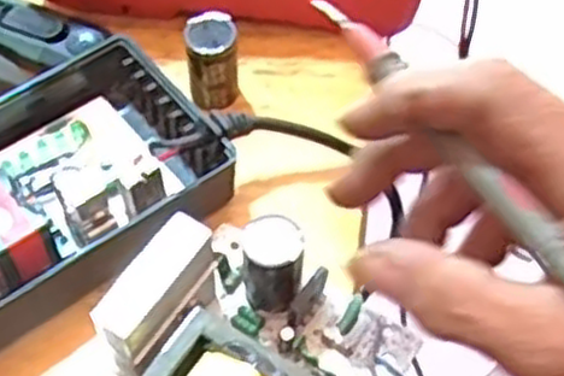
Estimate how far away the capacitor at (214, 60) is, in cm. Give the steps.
Edges: (209, 11), (211, 110)
Physical span ≈ 4.2 cm
Span in pixels = sqrt((211 - 209)^2 + (110 - 11)^2) = 99 px
Focal length ≈ 890 px
Distance = focal length * physical span / span in pixels = 890 * 4.2 / 99 = 37.8 cm
